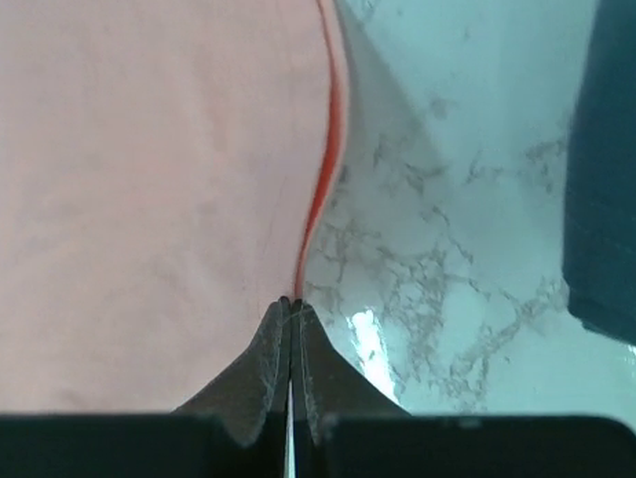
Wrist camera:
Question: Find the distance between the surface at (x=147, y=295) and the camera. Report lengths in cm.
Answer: Around 27.6 cm.

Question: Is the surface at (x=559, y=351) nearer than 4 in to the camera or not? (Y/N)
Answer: N.

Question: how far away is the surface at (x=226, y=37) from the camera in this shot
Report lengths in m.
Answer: Around 0.244 m.

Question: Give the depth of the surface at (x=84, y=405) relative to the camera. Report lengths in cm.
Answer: Around 30.1 cm.

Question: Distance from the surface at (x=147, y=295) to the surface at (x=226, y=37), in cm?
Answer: Around 13.3 cm.

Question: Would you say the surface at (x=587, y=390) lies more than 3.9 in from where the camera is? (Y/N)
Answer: Y.

